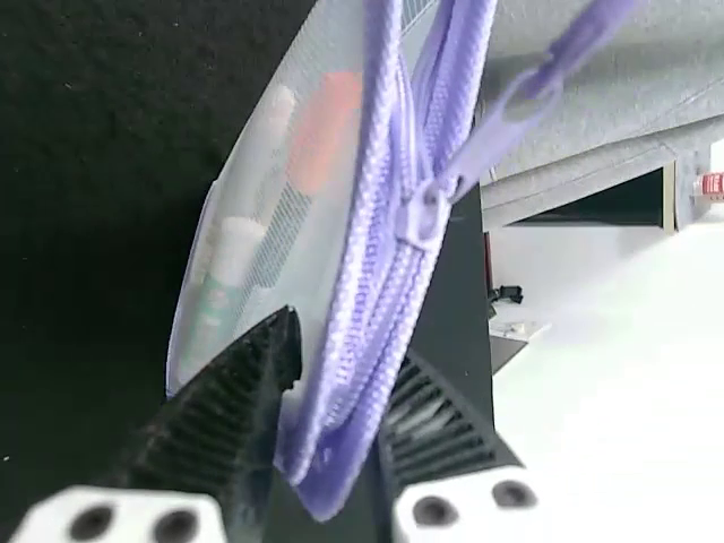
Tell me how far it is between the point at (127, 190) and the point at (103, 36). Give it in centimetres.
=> Close to 7.2 centimetres.
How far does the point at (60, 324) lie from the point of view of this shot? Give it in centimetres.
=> I'd say 23.2 centimetres.
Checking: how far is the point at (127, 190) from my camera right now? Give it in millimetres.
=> Around 253 millimetres.
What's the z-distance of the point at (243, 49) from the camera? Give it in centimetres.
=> Its depth is about 30.0 centimetres.
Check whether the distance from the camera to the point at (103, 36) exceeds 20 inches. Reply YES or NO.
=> NO
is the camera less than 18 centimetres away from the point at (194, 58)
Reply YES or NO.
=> NO
